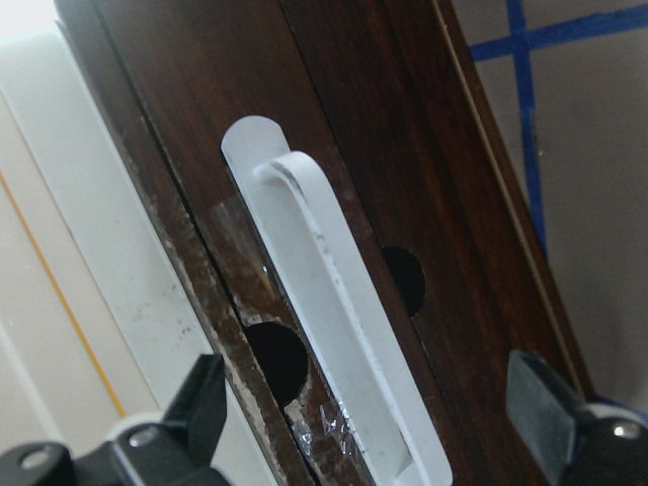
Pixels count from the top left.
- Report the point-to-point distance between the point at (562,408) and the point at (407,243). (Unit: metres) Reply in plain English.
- roughly 0.141 meters
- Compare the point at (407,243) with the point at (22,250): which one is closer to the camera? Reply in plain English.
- The point at (22,250) is in front.
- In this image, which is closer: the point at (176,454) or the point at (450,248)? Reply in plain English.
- The nearer one is the point at (176,454).
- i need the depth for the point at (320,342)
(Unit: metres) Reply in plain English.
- Looks like 0.205 meters.
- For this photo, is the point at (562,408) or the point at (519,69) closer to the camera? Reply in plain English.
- The point at (562,408), by the look of it.
